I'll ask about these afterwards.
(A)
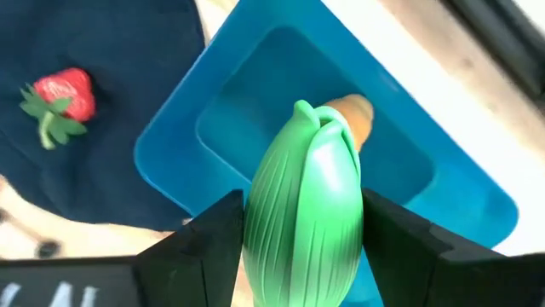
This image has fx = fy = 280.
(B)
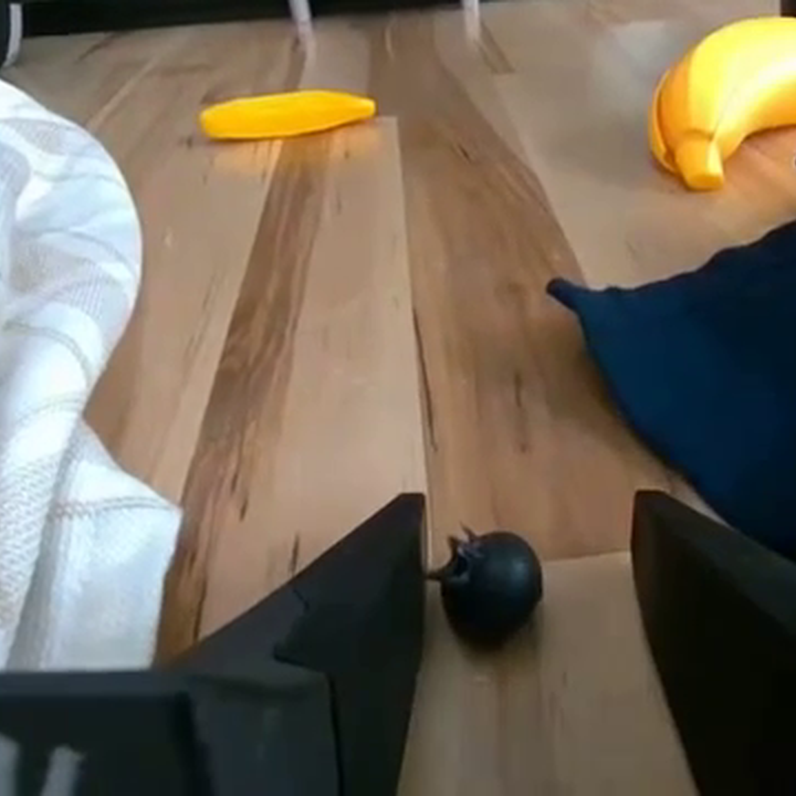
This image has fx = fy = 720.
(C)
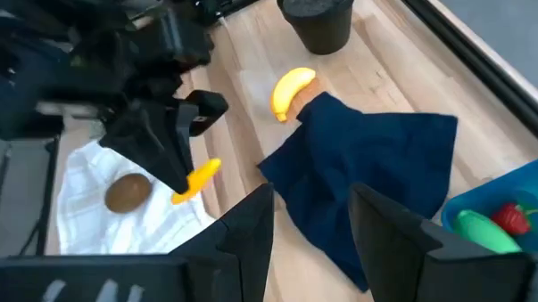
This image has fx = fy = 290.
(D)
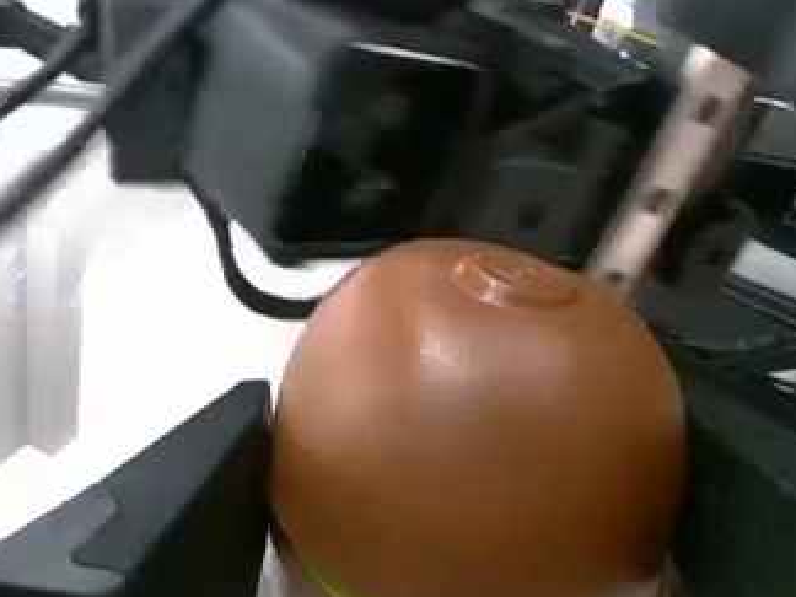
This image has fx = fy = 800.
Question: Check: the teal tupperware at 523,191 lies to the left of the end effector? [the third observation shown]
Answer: Nope.

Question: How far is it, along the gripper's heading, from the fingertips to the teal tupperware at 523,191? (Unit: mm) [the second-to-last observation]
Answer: 184

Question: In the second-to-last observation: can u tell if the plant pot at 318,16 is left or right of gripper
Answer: right

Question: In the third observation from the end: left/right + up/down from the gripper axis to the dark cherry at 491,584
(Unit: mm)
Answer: left by 8 / down by 3

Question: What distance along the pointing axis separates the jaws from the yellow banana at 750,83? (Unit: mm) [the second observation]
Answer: 150

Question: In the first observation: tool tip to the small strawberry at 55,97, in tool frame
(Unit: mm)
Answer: left by 145 / up by 30 / forward by 71

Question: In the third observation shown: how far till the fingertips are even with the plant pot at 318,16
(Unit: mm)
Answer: 348

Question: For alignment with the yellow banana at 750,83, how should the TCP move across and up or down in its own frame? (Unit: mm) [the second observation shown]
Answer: right by 77 / up by 71

